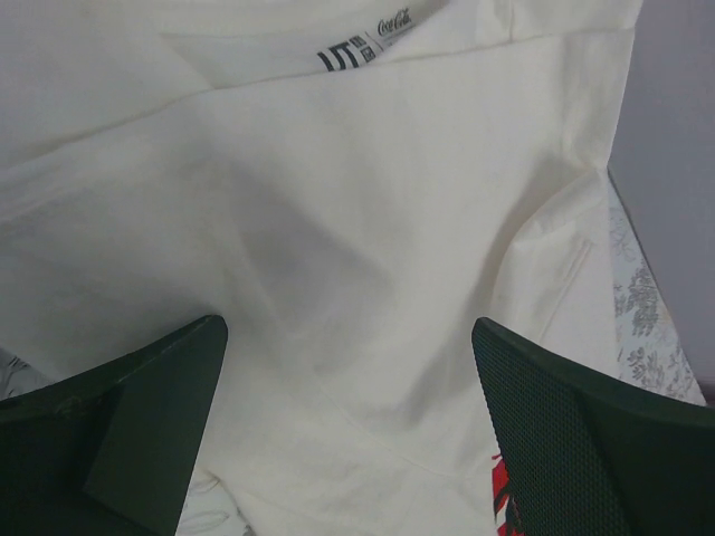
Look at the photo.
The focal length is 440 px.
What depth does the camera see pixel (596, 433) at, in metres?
About 0.074 metres.
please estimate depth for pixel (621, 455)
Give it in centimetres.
About 6.7 centimetres.
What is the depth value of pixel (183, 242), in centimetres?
About 13.7 centimetres.
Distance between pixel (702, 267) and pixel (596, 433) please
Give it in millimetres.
About 350 millimetres.
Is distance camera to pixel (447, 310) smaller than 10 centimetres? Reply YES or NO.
NO.
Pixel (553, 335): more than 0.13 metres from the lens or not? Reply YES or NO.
YES.
